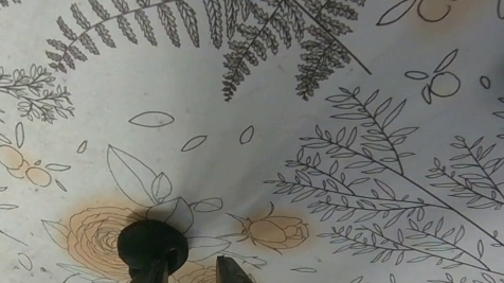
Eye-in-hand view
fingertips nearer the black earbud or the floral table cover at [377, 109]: the black earbud
